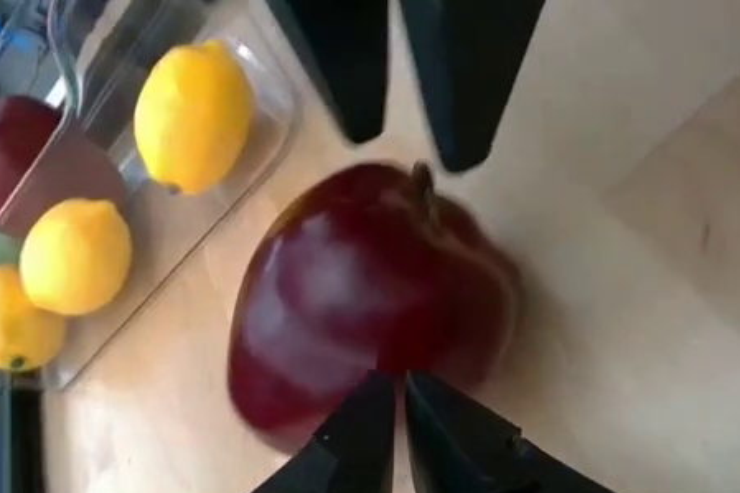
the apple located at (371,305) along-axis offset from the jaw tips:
1.2 cm.
